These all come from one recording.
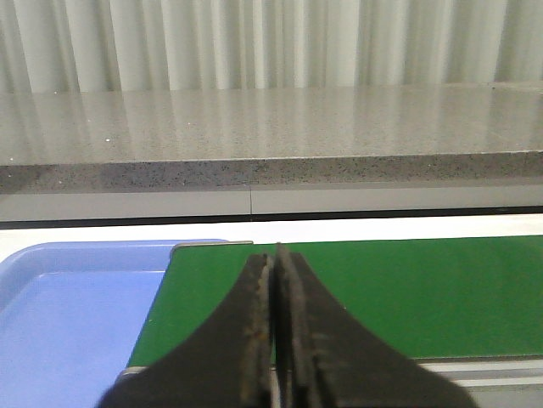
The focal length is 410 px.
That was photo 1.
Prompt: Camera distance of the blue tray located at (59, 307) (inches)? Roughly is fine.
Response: 17

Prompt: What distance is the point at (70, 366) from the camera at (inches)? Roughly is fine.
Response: 14

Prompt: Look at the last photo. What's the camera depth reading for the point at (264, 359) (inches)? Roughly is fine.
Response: 3

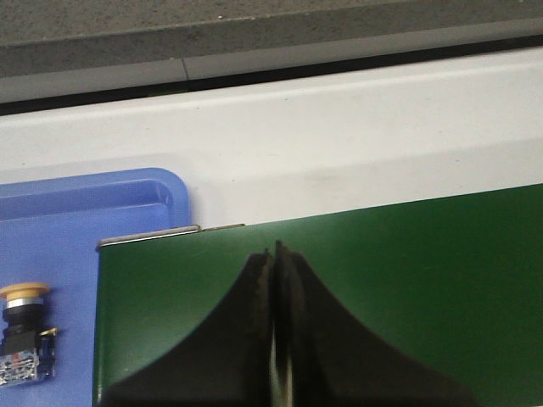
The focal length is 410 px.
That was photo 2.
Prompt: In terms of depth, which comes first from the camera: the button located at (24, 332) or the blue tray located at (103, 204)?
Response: button

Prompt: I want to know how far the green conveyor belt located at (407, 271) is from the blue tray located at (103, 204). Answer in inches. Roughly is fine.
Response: 11

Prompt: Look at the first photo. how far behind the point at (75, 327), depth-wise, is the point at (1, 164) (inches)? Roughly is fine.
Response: 7

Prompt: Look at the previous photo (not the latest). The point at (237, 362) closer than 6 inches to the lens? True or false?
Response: True

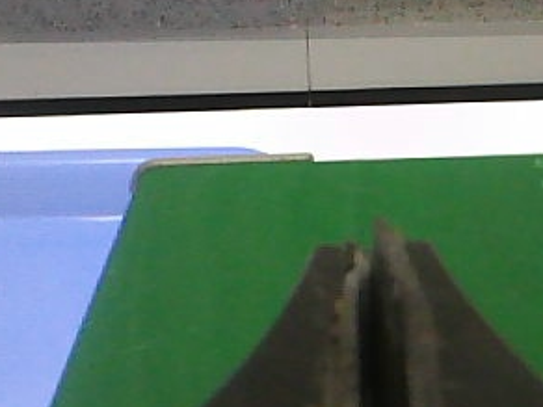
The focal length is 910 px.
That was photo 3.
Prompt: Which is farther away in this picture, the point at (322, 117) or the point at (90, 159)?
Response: point at (322, 117)

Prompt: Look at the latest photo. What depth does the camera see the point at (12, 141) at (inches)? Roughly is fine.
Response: 23

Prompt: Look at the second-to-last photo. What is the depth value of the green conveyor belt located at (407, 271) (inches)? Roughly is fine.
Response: 12

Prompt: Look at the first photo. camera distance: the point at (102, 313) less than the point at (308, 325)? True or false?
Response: False

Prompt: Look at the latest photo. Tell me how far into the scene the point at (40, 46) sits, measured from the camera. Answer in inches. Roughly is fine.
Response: 24

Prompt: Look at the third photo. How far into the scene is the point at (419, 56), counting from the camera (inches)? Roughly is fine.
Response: 23

